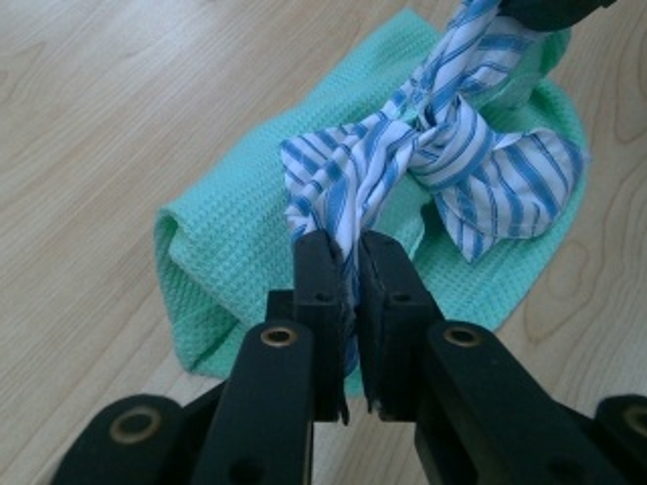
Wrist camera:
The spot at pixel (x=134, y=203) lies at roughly 18.6 centimeters from the camera.
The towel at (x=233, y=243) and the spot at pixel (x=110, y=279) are 8.5 centimeters apart.
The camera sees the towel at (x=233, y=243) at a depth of 11.6 centimeters.
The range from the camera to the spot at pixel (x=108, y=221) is 18.3 centimeters.
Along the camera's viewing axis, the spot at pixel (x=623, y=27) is 21.5 centimeters out.
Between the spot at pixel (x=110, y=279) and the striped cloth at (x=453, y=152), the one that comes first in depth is the striped cloth at (x=453, y=152).
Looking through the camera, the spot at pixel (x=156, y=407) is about 5.8 centimeters away.
